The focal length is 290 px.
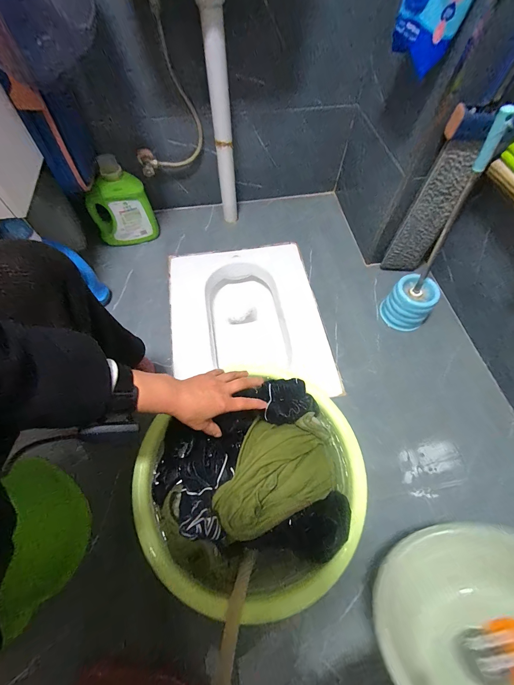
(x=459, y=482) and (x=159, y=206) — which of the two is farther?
(x=159, y=206)

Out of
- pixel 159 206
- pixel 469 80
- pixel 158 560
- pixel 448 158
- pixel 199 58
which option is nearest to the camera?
pixel 158 560

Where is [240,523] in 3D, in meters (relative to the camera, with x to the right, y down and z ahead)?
(-0.025, 0.278, 0.447)

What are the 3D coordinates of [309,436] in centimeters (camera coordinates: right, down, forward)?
(9.4, 16.9, 52.8)

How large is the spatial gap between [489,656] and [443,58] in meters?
0.975

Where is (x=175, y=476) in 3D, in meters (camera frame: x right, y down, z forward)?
(-0.144, 0.238, 0.518)

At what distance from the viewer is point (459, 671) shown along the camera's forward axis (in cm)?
40.0

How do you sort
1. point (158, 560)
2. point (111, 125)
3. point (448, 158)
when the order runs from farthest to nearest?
point (111, 125)
point (448, 158)
point (158, 560)

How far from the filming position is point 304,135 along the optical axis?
96.9 centimetres

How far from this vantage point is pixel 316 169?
1.064 m

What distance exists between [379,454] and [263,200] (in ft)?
3.093

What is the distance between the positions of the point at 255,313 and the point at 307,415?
586 millimetres

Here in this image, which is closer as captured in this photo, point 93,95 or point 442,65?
point 442,65

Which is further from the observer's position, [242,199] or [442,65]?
[242,199]

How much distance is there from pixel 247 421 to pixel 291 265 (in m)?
0.641

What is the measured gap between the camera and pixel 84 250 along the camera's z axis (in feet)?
3.109

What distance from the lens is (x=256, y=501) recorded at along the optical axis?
0.456 m

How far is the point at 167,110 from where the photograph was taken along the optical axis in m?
0.829

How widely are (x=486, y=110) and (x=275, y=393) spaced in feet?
2.256

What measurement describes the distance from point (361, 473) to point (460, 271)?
61.3 cm

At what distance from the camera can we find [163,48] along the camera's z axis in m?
0.670

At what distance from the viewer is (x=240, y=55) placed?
2.365ft

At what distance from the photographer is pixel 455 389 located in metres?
0.769
